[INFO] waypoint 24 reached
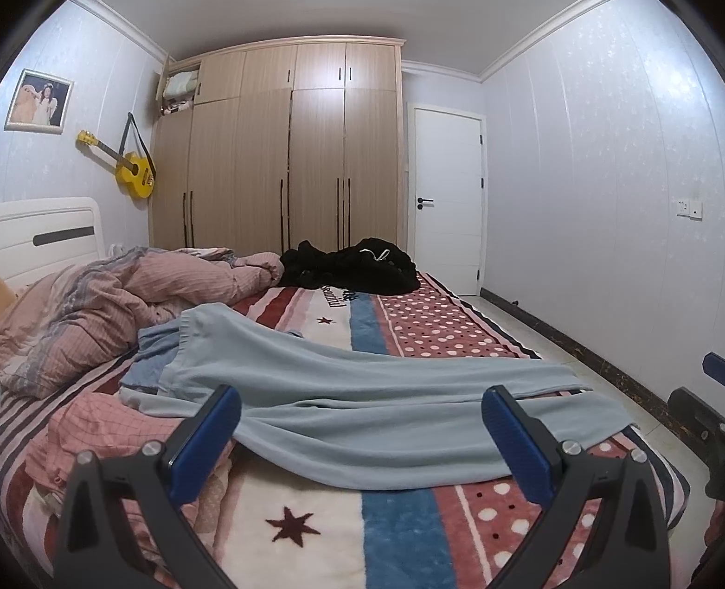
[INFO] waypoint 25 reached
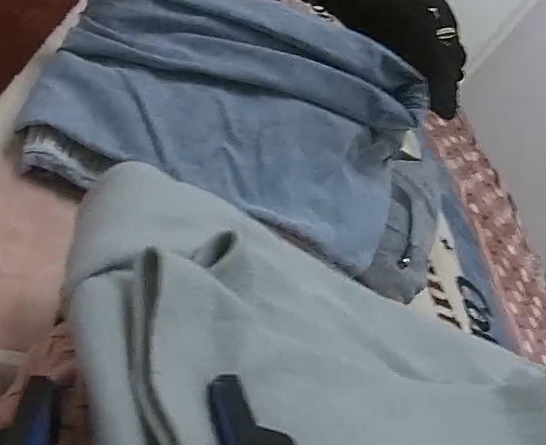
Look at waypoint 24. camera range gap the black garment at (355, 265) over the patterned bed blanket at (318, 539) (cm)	90.1
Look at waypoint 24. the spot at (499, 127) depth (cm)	225.7
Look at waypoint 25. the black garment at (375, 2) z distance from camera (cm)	97.2
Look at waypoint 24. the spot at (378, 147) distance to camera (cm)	199.3
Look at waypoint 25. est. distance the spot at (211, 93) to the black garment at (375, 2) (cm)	81.0
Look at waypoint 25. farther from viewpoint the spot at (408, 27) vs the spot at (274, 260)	spot at (408, 27)
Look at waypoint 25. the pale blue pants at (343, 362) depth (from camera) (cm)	15.4
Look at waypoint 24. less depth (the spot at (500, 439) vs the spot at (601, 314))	spot at (500, 439)
